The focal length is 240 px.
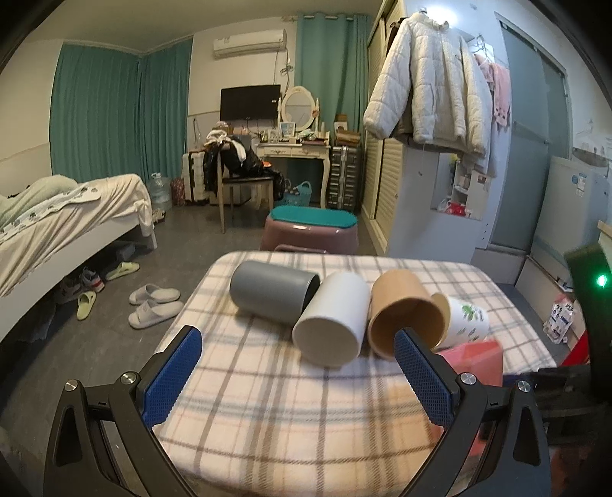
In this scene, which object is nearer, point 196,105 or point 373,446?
point 373,446

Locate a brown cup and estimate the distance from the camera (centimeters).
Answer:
[406, 317], 28.8 centimeters

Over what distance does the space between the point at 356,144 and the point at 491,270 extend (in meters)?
1.66

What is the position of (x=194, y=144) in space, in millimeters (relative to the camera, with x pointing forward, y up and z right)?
(2609, 1537, -1353)

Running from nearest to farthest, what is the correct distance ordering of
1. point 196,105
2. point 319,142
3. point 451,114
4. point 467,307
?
1. point 467,307
2. point 451,114
3. point 319,142
4. point 196,105

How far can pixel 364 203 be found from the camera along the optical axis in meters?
2.31

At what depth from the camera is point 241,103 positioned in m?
2.25

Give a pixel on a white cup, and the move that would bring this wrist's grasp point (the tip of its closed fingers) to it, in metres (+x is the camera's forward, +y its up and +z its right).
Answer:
(333, 323), offset (0.078, -0.022, 0.033)

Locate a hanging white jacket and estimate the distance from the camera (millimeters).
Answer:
(428, 80), 660 millimeters

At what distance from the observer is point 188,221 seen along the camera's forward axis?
213.1 cm

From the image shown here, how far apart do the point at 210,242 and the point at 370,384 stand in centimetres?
170.9

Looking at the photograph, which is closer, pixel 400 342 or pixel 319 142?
pixel 400 342

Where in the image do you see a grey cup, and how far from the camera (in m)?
(274,293), 0.266 m

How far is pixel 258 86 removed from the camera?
2128 mm

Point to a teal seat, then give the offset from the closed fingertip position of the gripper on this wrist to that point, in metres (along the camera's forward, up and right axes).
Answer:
[312,229], offset (0.612, 0.135, 0.048)

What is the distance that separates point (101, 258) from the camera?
51.70 inches

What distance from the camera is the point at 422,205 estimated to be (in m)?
1.12

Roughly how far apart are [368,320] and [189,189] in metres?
2.79

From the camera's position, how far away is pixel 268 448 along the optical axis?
152 mm

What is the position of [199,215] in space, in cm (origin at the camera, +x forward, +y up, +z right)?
(229.1, 48.0, -102.3)

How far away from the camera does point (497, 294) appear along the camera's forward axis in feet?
1.14

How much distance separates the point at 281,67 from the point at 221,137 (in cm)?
138.2

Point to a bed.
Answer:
(57, 218)
